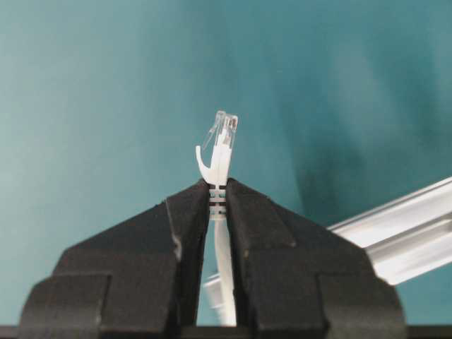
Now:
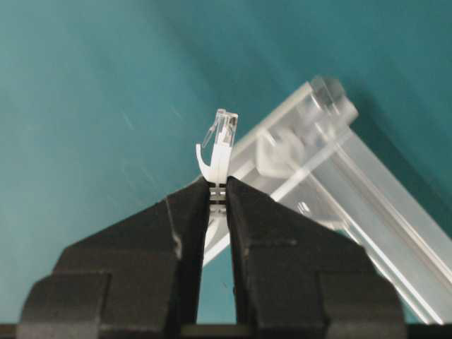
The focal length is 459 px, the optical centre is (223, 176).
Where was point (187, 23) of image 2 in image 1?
out of view
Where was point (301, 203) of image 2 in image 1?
out of view
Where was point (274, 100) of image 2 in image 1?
out of view
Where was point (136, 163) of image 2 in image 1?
out of view
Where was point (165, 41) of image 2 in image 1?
out of view
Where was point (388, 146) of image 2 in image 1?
out of view
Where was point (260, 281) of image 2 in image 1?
on the gripper
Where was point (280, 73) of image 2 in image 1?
out of view
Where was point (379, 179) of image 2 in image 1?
out of view
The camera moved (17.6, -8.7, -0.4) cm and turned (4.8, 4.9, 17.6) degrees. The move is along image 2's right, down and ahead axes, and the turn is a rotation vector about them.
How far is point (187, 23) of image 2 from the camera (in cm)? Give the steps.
Match in image 1: out of view, so can't triangulate
Estimated depth ≈ 25.3 cm
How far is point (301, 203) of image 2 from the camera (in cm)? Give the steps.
Match in image 1: out of view, so can't triangulate
Estimated depth ≈ 21.2 cm
